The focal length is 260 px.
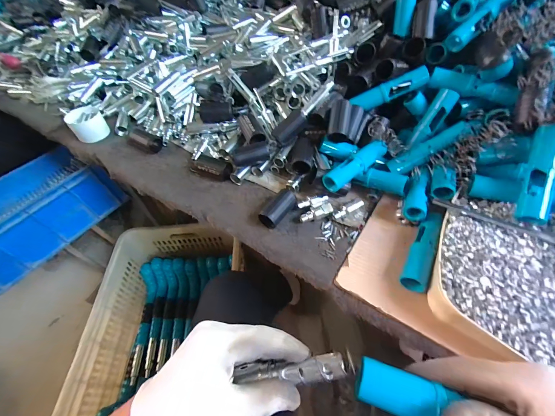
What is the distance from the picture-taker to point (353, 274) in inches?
13.92

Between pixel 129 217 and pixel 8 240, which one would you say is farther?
pixel 129 217

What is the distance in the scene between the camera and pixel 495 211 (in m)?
0.344

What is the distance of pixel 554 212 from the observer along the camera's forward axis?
0.341 metres

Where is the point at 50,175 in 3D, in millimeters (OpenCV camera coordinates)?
(-704, -100, 817)

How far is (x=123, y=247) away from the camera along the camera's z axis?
2.538 ft

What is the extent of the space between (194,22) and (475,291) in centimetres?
86.1

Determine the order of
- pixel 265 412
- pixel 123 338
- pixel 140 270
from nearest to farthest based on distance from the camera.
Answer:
pixel 265 412 < pixel 123 338 < pixel 140 270

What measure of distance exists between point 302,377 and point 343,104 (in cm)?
38.0

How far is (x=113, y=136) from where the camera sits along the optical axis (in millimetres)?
578

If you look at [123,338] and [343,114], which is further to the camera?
[123,338]

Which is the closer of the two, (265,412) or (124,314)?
(265,412)

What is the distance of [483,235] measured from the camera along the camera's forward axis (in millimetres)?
313

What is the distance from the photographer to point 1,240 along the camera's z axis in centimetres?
59.7

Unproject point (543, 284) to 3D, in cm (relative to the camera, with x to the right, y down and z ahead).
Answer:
(27.6, 7.9, 27.3)

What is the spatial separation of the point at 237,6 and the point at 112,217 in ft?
2.888

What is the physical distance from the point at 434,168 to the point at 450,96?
117mm

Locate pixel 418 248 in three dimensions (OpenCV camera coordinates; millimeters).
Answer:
(186, 54, 347)

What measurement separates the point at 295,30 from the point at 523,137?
471 millimetres

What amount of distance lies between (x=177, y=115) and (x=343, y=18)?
37.5cm

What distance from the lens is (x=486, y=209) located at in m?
0.351

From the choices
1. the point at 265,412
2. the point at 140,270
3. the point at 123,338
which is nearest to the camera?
the point at 265,412

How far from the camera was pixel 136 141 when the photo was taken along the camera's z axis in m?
0.532
